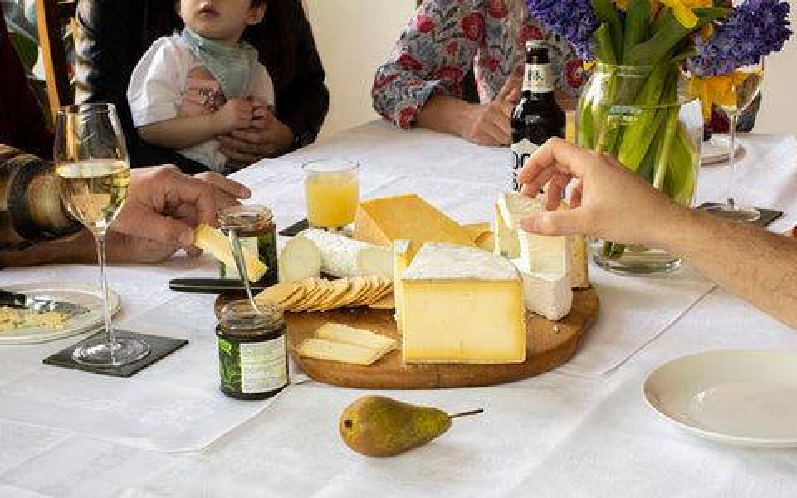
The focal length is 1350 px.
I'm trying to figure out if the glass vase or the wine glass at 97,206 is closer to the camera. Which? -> wine glass
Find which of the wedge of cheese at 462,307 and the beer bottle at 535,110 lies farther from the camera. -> beer bottle
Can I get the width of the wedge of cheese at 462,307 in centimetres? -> 11
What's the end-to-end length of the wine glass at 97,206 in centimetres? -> 23
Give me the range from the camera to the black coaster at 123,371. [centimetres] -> 117
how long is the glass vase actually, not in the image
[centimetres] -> 21
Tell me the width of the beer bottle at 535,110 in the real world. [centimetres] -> 5
